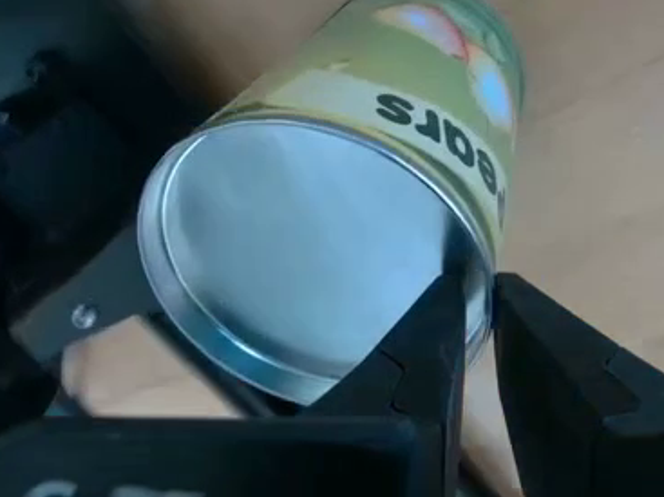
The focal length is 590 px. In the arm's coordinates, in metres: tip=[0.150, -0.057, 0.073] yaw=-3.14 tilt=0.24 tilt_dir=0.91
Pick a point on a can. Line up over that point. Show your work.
Can: pixel (348, 183)
Where the gripper would land: (492, 103)
Gap right in the image ~ -0.023 m
Gap up in the image ~ 0.020 m (as if seen from straight overhead; perspective puts the point's pixel below the landing spot)
Image right, in the arm's axes = (cos(yaw), sin(yaw)) = (cos(-3.14), sin(-3.14)) = (-1.000, -0.002)
Image up, in the arm's axes = (-sin(yaw), cos(yaw)) = (0.002, -1.000)
Move = gap right * image right + gap up * image up = -0.023 * (-1.000, -0.002) + 0.020 * (0.002, -1.000) = (0.023, -0.020) m
New position = tip + move = (0.150, -0.057) + (0.023, -0.020) = (0.173, -0.077) m
Distance to move = sqrt(0.023**2 + (-0.020)**2) = 0.030 m
Already lined up (within 0.02 m)? 0.030 >= 0.02, so no
